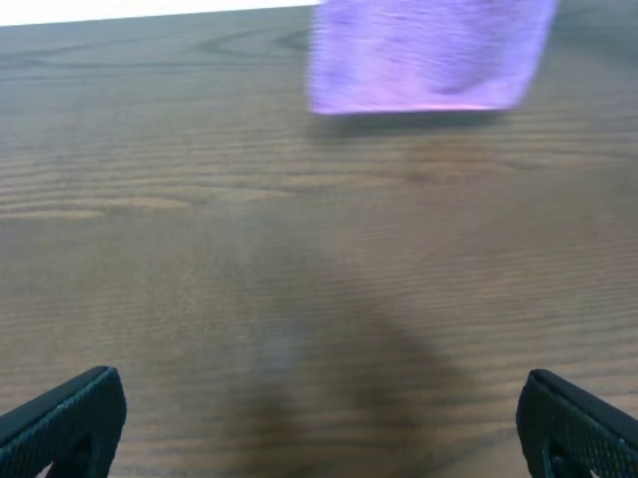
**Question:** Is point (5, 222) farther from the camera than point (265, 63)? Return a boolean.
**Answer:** false

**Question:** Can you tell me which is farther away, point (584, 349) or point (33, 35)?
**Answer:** point (33, 35)

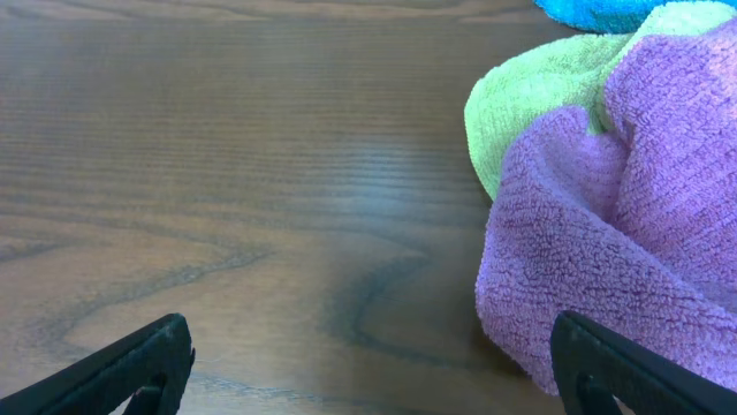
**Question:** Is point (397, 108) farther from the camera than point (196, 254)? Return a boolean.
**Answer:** true

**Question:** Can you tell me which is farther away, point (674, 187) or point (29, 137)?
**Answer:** point (29, 137)

